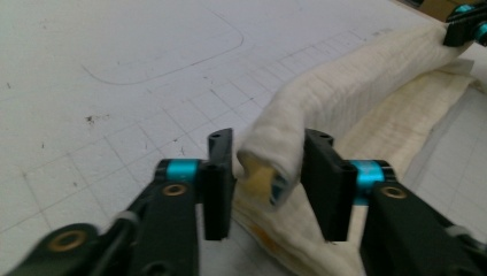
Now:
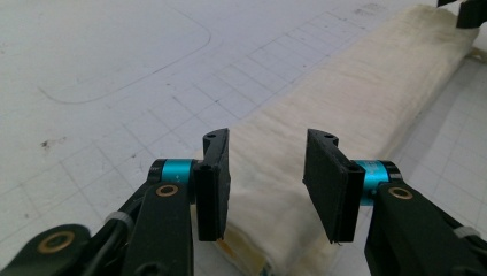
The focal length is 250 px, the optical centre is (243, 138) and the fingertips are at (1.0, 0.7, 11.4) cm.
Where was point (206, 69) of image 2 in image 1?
[240, 68]
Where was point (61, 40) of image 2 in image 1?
[100, 23]
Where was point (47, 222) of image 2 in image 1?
[95, 192]
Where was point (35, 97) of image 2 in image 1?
[77, 73]
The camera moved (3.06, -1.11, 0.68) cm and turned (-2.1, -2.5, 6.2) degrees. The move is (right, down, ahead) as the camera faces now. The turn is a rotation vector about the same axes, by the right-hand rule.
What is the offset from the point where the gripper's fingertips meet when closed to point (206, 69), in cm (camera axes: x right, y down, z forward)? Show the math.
Same point in image 1: (240, 68)
Lens distortion: small
With the camera's turn undone = (240, 68) rotated by (2.1, 2.5, -6.2) degrees = (243, 58)
Disparity in x = 243 - 206 = 37 px
Pixels from centre = 243 - 243 = 0 px
Depth = (focal length × move right - pixels from centre × move ahead) / disparity = (250 × 3.06 - 0 × 0.68) / 37 = (765 - 0) / 37 = 765 / 37 = 20.7 cm
Right of the camera = (x - centre x) × depth / focal length = (206 - 243) × 20.7 / 250 = -3.1 cm
Down from the camera = (y - centre y) × depth / focal length = (69 - 138) × 20.7 / 250 = -5.7 cm
From the fingertips = (right, down, depth) - fingertips = (-3.1, -5.7, 20.7) - (1.0, 0.7, 11.4) = (-4.1, -6.4, 9.3) cm
Between the fingers? no
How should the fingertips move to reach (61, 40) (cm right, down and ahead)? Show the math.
Same point in image 1: (100, 23)
Lens distortion: small
With the camera's turn undone = (100, 23) rotated by (2.1, 2.5, -6.2) degrees = (100, 30)
Disparity in x = 100 - 61 = 39 px
Pixels from centre = 100 - 243 = -143 px
Depth = (focal length × move right - pixels from centre × move ahead) / disparity = (250 × 3.06 - (-143) × 0.68) / 39 = (765 - (-97.24)) / 39 = 862.24 / 39 = 22.1 cm
Right of the camera ≈ -16.3 cm
Down from the camera ≈ -8.7 cm
From the fingertips = (right, down, depth) - fingertips = (-16.3, -8.7, 22.1) - (1.0, 0.7, 11.4) = (-17.3, -9.4, 10.7) cm
Between the fingers? no
